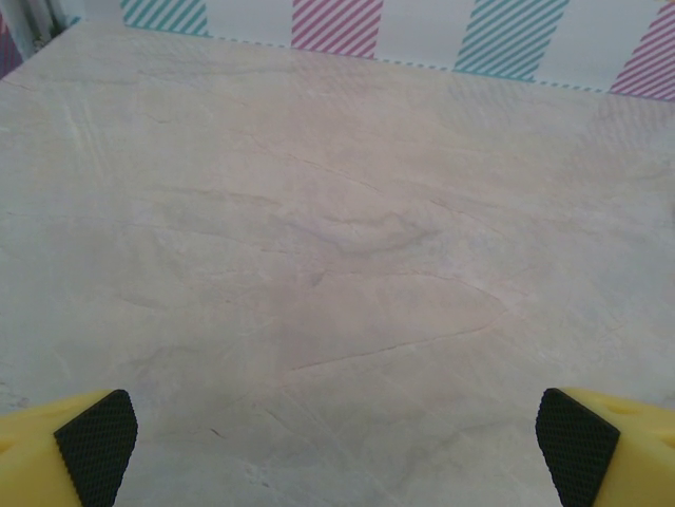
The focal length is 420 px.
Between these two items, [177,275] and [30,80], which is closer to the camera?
[177,275]

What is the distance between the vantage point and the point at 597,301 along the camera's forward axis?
0.754 ft

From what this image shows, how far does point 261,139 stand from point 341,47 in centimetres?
18.3

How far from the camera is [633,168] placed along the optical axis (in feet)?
1.076

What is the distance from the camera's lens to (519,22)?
399 millimetres

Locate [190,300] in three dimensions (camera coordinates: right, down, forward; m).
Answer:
(-0.069, 0.022, 0.202)

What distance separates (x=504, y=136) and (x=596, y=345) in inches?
7.58

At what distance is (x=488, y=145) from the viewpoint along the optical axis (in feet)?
1.069

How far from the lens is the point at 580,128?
1.189 feet

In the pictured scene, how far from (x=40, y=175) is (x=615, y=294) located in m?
0.346

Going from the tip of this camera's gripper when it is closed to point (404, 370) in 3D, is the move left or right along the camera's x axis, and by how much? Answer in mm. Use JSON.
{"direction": "right", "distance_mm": 32}

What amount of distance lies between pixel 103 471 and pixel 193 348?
0.342ft

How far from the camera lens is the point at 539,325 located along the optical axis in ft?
0.702

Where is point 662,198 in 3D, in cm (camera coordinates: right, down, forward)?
(24.6, -4.2, 30.5)

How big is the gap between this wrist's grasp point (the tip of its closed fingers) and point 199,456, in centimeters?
9.1

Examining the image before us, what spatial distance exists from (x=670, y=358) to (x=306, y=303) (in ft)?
0.616

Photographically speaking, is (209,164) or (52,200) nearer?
(52,200)

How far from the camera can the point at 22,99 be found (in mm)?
299

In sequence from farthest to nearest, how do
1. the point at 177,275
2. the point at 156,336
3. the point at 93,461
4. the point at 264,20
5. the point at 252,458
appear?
the point at 264,20 → the point at 177,275 → the point at 156,336 → the point at 252,458 → the point at 93,461

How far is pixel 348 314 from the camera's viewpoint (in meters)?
0.206

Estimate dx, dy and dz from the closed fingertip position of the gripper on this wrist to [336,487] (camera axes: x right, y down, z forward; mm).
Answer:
(1, 52, 61)

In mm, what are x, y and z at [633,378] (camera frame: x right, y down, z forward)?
(147, 60, 199)

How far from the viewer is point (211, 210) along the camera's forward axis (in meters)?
0.244

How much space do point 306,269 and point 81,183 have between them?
0.488ft

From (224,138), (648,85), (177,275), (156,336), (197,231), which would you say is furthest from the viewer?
(648,85)

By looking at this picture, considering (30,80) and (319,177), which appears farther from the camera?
(30,80)

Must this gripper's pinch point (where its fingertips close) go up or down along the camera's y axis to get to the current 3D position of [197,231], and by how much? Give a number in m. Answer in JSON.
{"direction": "up", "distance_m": 0.048}
